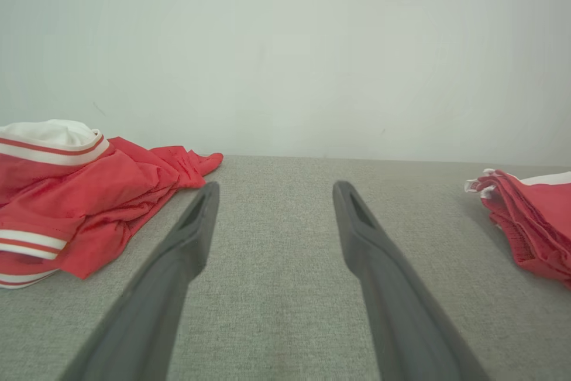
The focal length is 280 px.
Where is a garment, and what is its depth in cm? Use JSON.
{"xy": [78, 185], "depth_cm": 21.9}
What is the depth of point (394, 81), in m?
0.548
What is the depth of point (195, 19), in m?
0.486
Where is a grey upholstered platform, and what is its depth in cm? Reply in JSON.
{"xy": [274, 324], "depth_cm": 19.4}
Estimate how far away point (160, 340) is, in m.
0.061
